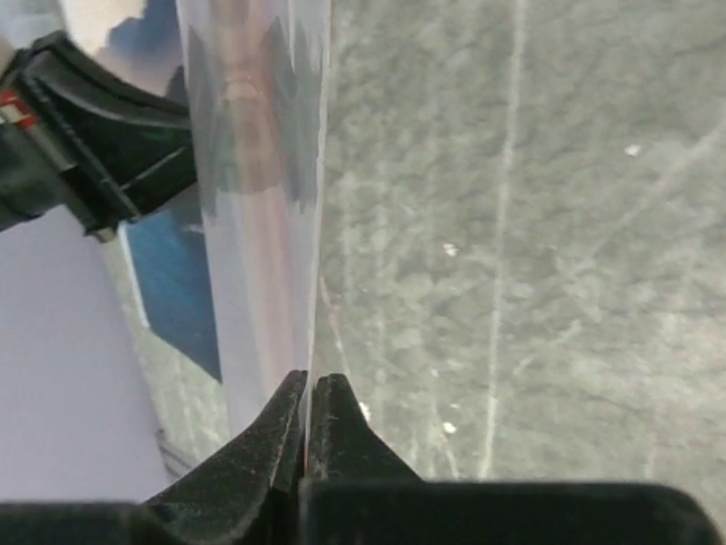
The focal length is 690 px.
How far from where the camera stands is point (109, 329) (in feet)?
2.73

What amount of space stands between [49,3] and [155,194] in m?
0.38

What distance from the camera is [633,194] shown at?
21.6 centimetres

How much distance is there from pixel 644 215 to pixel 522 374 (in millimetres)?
92

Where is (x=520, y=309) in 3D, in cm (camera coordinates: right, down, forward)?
(6.2, 1.5, 27.1)

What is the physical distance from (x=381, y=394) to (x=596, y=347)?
6.18 inches

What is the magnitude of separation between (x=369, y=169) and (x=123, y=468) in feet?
2.21

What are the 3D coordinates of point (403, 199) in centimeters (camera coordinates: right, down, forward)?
(1.8, -3.3, 31.0)

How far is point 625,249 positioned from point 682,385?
0.156ft

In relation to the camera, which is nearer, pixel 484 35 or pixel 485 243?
pixel 484 35

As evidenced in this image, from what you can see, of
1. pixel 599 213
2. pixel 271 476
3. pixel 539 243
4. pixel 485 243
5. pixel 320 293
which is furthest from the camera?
pixel 320 293

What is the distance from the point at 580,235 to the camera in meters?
0.24

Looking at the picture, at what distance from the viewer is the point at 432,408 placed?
1.120ft

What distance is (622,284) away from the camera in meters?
0.23

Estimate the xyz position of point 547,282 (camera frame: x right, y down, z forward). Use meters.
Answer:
(0.068, 0.004, 0.255)

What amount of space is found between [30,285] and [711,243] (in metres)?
0.76

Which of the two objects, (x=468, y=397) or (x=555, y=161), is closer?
(x=555, y=161)

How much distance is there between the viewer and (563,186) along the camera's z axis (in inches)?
9.33

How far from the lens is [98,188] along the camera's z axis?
379 millimetres

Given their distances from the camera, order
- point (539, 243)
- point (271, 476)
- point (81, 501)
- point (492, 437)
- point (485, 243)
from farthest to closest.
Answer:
point (81, 501) > point (492, 437) > point (485, 243) > point (539, 243) > point (271, 476)

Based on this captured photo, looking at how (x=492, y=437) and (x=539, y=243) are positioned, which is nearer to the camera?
(x=539, y=243)

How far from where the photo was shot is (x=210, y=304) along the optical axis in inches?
21.40

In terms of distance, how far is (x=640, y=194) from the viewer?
0.703 feet
